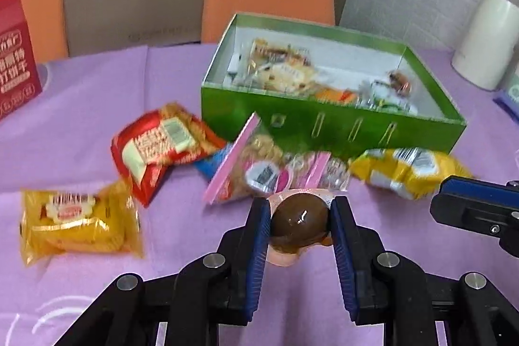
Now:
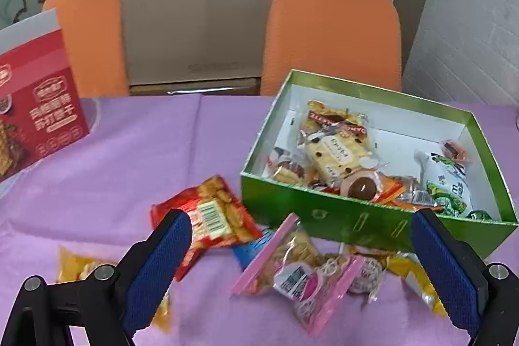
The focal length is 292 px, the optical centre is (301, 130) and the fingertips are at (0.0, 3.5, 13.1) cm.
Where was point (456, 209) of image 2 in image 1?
[405, 113]
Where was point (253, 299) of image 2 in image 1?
[224, 209]
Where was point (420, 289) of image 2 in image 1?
[386, 180]
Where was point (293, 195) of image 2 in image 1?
[252, 102]
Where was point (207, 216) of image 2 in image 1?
[170, 130]
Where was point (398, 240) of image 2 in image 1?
[354, 145]
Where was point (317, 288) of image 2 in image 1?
[289, 181]
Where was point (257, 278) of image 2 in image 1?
[229, 180]
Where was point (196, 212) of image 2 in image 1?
[160, 128]
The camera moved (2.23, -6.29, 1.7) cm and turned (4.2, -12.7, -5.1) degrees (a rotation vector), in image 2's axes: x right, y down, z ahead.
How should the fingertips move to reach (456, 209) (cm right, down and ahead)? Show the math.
Same point in image 1: (405, 113)
Lens distortion: too large to triangulate
Depth ≈ 27.4 cm
Right of the camera ≈ 16.8 cm
Down from the camera ≈ 8.5 cm
From the fingertips = (right, down, depth) - fingertips = (16.8, 8.5, 27.4) - (0.0, 3.5, 13.1) = (16.8, 5.0, 14.3) cm
Would closing now pinch that exact spot? no
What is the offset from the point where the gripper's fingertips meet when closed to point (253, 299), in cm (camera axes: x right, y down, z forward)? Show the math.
Same point in image 1: (224, 209)
Lens distortion: too large to triangulate
Depth ≈ 21.8 cm
Right of the camera ≈ -4.0 cm
Down from the camera ≈ 14.5 cm
From the fingertips = (right, down, depth) - fingertips = (-4.0, 14.5, 21.8) - (0.0, 3.5, 13.1) = (-4.0, 11.0, 8.7) cm
Would closing now pinch that exact spot? no
